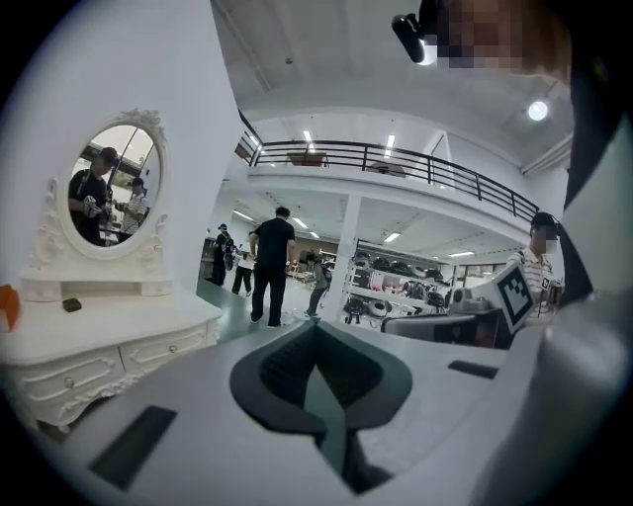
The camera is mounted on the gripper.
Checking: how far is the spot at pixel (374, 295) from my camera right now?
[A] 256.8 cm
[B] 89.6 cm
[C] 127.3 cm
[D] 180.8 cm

A

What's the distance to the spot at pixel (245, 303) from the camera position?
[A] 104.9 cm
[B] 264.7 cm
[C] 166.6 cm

B

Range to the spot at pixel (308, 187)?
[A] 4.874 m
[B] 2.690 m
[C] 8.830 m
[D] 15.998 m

B

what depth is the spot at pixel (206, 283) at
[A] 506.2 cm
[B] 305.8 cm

B

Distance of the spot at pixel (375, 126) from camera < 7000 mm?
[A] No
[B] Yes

B

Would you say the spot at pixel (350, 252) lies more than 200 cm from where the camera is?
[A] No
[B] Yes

B

